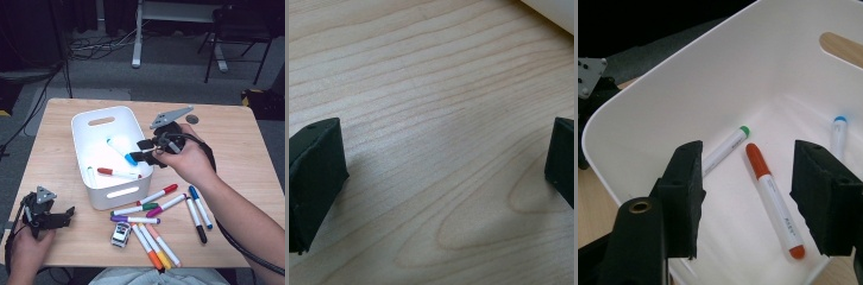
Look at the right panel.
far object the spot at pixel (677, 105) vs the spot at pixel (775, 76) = The spot at pixel (775, 76)
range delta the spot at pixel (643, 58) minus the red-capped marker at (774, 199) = 112.4 centimeters
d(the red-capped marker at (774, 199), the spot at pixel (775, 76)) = 15.9 centimeters
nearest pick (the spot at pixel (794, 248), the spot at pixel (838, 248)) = The spot at pixel (838, 248)
